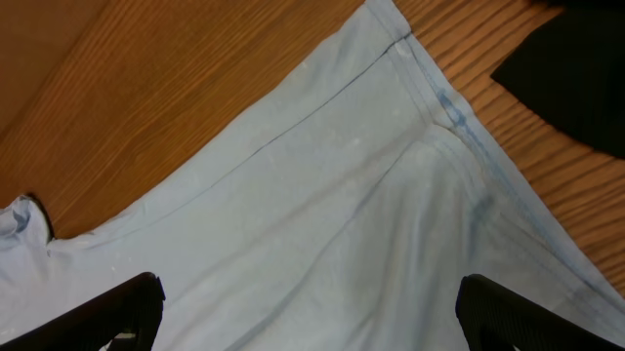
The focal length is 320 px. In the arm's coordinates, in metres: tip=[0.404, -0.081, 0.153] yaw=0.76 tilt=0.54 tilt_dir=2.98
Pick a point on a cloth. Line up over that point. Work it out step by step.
Cloth: pixel (354, 199)
Where the gripper would land: (381, 219)
Error right in the picture ≈ -0.021 m
Error up in the picture ≈ 0.014 m
Picture right, in the arm's axes = (cos(yaw), sin(yaw)) = (cos(0.76), sin(0.76)) = (0.725, 0.689)
Picture up, in the arm's axes = (-sin(yaw), cos(yaw)) = (-0.689, 0.725)
Move = error right × picture right + error up × picture up = -0.021 × (0.725, 0.689) + 0.014 × (-0.689, 0.725) = (-0.025, -0.004) m
Goal = tip + move = (0.404, -0.081) + (-0.025, -0.004) = (0.379, -0.085) m
Length of the move = √((-0.025)² + (-0.004)²) = 0.025 m
Lined up before the move (within 0.02 m)? 0.025 ≥ 0.02, so no
